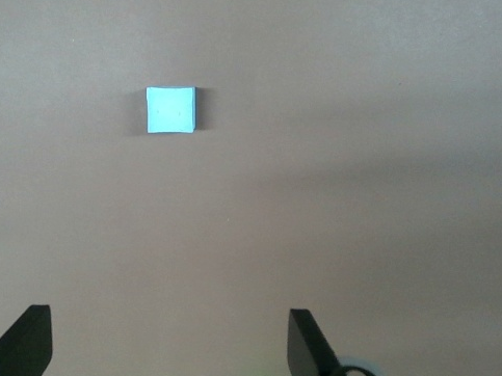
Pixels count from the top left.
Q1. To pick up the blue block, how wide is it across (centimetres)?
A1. 6.1 centimeters

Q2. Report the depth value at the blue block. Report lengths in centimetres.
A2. 52.9 centimeters

